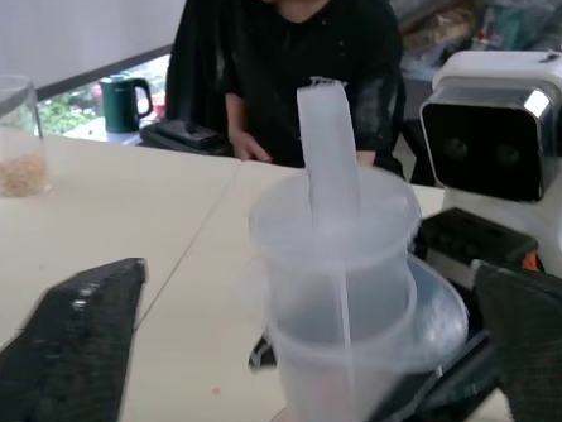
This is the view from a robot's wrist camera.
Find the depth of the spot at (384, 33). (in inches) About 37.5 inches.
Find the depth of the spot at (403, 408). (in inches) About 4.6 inches.
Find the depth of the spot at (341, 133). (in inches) About 4.5 inches.
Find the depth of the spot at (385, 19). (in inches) About 37.7 inches.
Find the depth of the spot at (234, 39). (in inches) About 40.6 inches.
